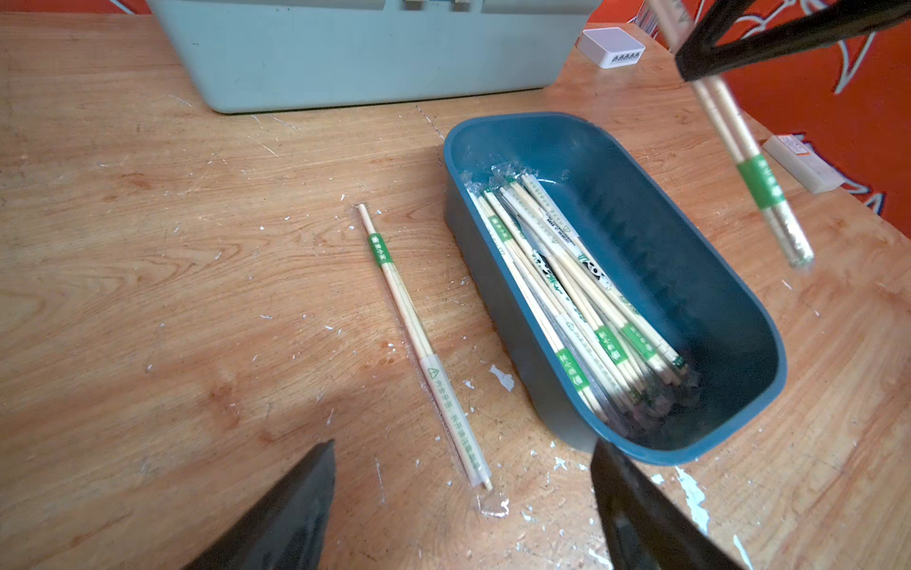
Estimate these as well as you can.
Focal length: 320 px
What forward distance along the gripper's axis separates the fingertips from the shallow dark blue plastic tray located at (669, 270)? Roughly is fine.
17 cm

Should you shift left or right to be lined up with the shallow dark blue plastic tray?
right

